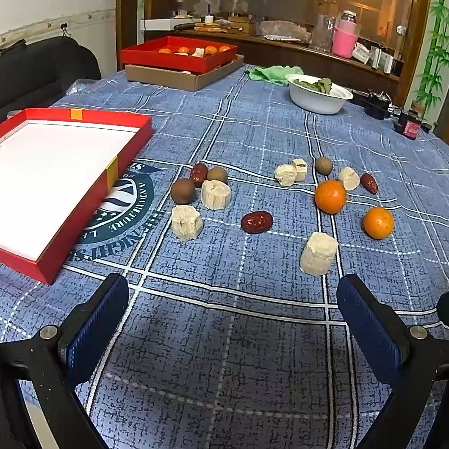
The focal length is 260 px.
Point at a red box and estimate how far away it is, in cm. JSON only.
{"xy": [95, 184], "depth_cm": 22.1}
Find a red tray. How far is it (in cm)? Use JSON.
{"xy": [142, 54], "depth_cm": 52.4}
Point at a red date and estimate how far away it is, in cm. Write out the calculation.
Pixel: (253, 223)
Endpoints: (241, 225), (272, 219)
Size in the image = sqrt((272 - 241)^2 + (225 - 219)^2) = 32 px
True size: about 2.9 cm
Distance = focal length * true size / size in the image = 260 * 2.9 / 32 = 23.6 cm
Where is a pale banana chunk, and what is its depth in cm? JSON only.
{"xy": [319, 251], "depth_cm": 18.9}
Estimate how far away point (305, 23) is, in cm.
91.4
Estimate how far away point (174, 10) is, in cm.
112.1
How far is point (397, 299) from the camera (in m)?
0.18
